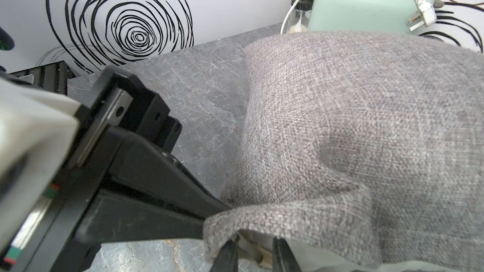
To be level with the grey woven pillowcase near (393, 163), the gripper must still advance 3.1 centimeters.
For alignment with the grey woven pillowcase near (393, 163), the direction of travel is right.
